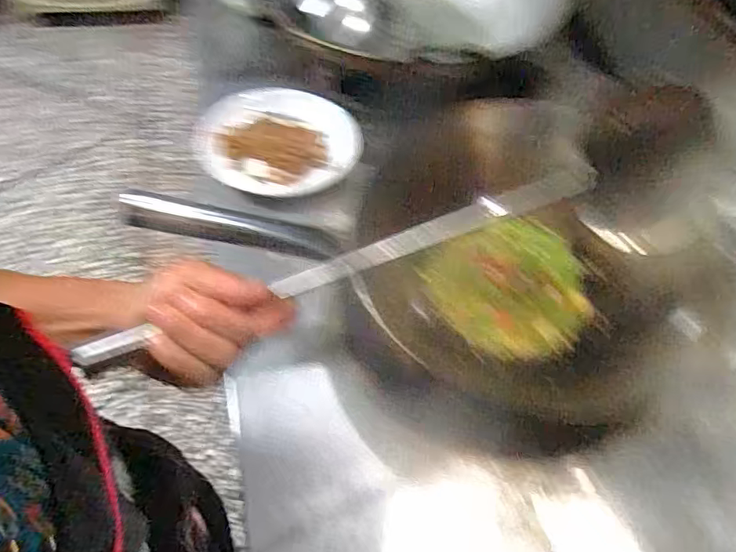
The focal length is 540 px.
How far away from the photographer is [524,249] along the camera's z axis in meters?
0.630

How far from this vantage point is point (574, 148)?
0.609 m

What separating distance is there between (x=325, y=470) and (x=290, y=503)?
0.043m

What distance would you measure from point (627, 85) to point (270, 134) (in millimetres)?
471

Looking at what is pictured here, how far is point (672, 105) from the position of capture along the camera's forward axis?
2.257ft

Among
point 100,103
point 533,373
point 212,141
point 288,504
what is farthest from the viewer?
point 100,103

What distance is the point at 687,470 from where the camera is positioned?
53.0 centimetres

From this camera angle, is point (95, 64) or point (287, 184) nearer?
point (287, 184)

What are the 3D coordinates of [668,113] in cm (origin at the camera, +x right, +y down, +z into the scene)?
(38.4, -20.7, 69.0)

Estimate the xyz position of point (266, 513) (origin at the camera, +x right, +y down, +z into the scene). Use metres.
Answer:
(-0.092, 0.217, 0.493)

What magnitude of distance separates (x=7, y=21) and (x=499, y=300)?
1855 millimetres

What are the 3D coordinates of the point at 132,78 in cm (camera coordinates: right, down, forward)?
(-77.3, -64.6, 177.3)

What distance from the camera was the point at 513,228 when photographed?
0.642 metres

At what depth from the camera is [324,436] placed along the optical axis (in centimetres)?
52.2

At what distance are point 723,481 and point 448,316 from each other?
12.16 inches

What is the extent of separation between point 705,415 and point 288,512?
0.433m

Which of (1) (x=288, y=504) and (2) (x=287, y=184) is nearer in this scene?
(1) (x=288, y=504)

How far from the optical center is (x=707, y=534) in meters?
0.492

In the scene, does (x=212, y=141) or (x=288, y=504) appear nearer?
(x=288, y=504)

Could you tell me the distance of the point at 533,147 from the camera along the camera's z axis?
622 millimetres

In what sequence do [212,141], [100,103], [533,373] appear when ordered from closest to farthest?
[533,373] < [212,141] < [100,103]

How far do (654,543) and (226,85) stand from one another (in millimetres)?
717

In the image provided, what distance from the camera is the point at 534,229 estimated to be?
2.101 feet
